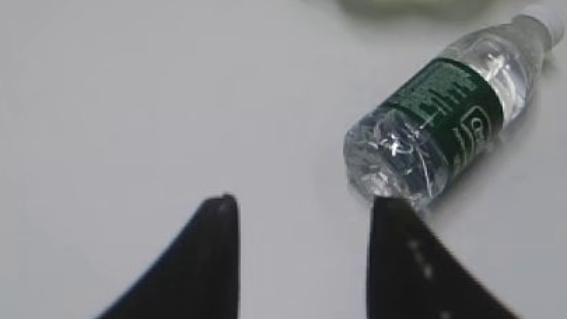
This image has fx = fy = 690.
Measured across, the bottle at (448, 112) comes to 60 mm.
